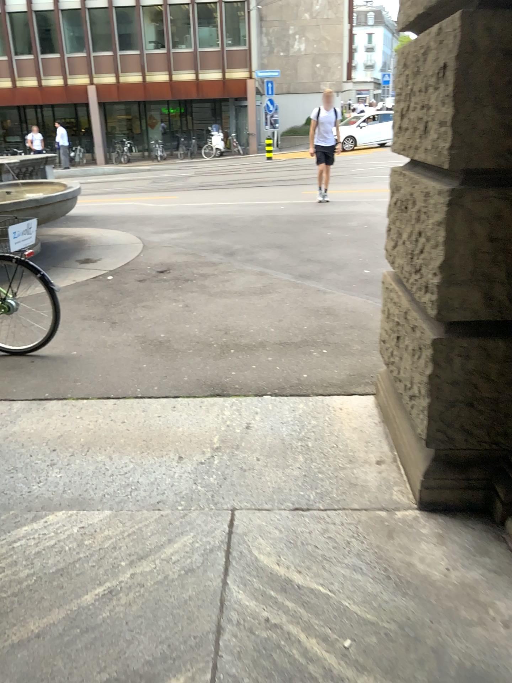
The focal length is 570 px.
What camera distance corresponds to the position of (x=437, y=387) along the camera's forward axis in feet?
6.87

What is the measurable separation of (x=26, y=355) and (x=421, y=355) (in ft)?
9.42

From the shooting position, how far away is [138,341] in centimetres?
415

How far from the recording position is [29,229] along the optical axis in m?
3.80

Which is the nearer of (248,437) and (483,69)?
(483,69)

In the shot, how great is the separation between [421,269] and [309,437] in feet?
3.70

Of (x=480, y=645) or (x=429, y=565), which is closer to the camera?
(x=480, y=645)

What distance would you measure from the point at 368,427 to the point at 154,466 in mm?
1076

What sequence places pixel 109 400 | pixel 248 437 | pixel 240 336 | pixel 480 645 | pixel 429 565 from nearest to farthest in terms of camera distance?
pixel 480 645 → pixel 429 565 → pixel 248 437 → pixel 109 400 → pixel 240 336

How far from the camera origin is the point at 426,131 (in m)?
1.93

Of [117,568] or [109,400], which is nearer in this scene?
[117,568]

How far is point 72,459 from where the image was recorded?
2686mm

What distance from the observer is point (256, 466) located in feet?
8.44

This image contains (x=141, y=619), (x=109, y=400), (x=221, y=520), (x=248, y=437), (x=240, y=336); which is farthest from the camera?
(x=240, y=336)

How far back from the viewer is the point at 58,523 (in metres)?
2.21

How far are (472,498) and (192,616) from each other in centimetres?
116

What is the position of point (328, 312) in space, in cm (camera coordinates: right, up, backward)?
(59, 18, -464)

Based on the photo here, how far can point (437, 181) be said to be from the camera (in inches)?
78.6

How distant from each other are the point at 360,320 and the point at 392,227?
77.0 inches

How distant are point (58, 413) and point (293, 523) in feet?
5.28

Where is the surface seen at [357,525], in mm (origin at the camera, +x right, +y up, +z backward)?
(387, -723, -2154)

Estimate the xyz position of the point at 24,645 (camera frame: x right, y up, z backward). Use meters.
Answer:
(-0.69, -0.93, -1.70)

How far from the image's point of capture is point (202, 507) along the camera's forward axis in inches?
90.2
